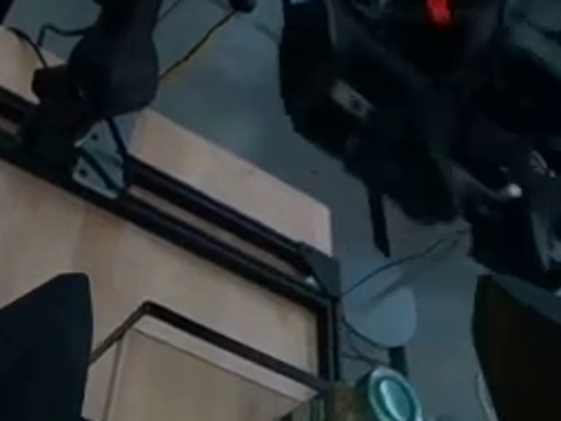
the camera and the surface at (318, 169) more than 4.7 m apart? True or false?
false
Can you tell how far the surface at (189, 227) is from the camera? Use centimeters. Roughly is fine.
78 cm
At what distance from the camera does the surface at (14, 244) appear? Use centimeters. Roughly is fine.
64 cm
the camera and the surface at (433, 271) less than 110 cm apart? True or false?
false
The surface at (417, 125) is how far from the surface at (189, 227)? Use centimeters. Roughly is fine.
44 cm
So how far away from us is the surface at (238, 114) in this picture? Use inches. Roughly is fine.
94 in
